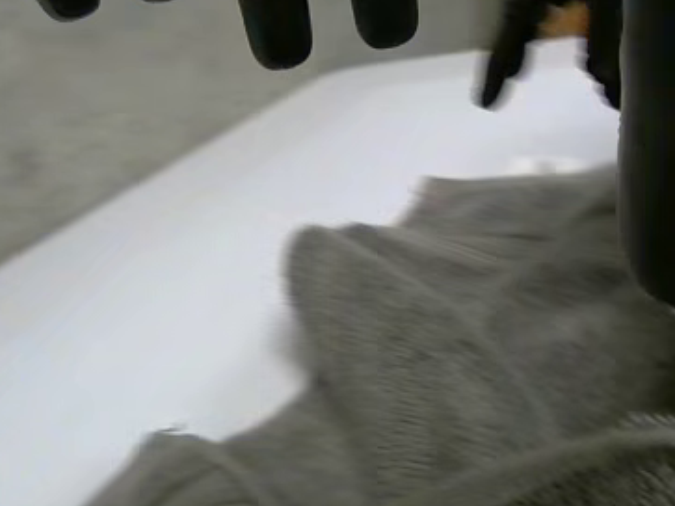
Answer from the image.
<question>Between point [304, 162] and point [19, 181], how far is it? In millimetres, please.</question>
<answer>about 268 millimetres</answer>
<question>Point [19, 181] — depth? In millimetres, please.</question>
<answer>about 686 millimetres</answer>
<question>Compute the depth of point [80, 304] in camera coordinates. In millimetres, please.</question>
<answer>about 572 millimetres</answer>
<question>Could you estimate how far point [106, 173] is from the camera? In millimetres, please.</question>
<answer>about 753 millimetres</answer>
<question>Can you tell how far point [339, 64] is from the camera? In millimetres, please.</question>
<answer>about 1019 millimetres</answer>
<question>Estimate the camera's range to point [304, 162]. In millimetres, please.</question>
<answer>about 748 millimetres</answer>
